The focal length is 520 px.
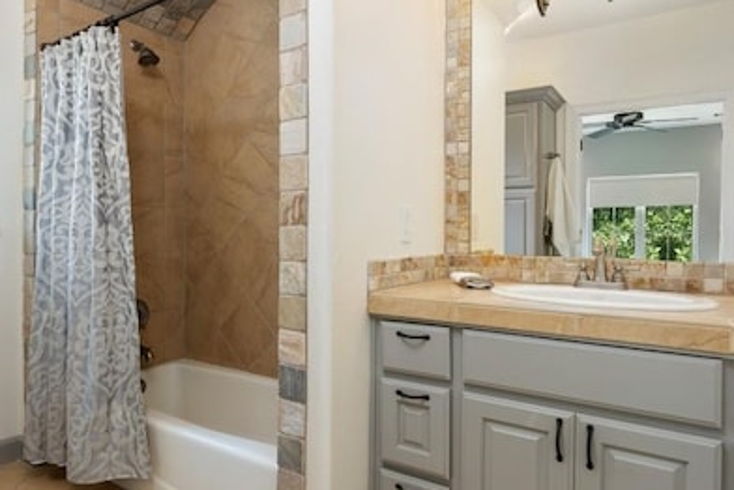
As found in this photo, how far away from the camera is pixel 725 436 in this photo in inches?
49.0

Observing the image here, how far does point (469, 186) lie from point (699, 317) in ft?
3.35

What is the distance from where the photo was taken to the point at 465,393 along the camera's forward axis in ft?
5.07

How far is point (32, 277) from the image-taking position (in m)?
2.35

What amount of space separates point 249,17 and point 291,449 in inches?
89.0

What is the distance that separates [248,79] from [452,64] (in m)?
1.18

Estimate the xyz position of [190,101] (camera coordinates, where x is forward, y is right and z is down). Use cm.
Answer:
(299, -107, -86)

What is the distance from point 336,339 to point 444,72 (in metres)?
1.27

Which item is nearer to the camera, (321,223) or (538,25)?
(321,223)

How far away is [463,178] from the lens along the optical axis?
7.12 ft

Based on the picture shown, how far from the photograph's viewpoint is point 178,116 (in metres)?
3.00

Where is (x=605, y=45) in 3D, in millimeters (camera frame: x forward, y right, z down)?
(1957, 871, -739)

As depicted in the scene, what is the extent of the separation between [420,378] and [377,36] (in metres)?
1.10

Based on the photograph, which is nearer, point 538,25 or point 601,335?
point 601,335

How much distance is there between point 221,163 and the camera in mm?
2886

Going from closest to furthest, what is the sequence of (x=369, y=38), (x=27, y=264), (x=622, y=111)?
(x=369, y=38) < (x=622, y=111) < (x=27, y=264)

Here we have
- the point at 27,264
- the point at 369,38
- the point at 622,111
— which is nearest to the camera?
the point at 369,38

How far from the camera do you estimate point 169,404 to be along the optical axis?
290cm

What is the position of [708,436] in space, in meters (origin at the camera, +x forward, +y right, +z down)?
(1.26, 0.78, 0.44)

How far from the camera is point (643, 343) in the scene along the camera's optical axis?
1303 mm

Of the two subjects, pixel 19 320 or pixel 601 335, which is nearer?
pixel 601 335

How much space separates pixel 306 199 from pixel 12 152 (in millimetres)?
1777

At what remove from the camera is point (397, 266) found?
185 cm
